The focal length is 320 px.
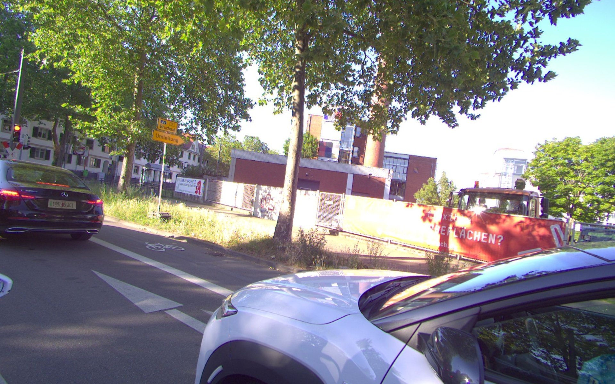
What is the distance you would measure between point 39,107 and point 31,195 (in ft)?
95.9

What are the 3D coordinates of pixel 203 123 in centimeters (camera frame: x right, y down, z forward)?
(-692, -489, 2083)

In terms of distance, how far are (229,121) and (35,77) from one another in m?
19.6

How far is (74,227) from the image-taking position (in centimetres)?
579

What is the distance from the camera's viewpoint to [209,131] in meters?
18.9

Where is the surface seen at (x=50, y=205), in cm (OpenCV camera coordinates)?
(-447, 8, 546)

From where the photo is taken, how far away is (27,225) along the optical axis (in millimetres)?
5186

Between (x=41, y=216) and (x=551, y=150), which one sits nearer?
(x=41, y=216)

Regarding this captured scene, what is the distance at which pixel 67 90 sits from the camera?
2837cm

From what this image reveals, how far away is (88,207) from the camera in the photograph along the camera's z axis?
6000 mm

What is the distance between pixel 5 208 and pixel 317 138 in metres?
59.7

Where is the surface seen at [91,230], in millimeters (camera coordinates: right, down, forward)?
(-4176, 551, 6071)

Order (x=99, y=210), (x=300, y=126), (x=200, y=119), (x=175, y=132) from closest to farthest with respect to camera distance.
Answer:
1. (x=99, y=210)
2. (x=300, y=126)
3. (x=175, y=132)
4. (x=200, y=119)

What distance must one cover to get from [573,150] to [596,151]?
1.36 meters

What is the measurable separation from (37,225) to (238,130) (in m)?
14.1

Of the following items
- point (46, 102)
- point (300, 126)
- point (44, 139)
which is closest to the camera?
point (300, 126)

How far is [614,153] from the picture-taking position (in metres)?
22.7

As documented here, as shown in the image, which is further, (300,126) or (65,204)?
(300,126)

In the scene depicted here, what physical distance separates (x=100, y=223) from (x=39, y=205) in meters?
1.03

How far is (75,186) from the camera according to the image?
6.31 m

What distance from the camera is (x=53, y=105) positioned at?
88.9ft

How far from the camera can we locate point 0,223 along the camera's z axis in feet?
16.5

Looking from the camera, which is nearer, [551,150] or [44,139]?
[551,150]
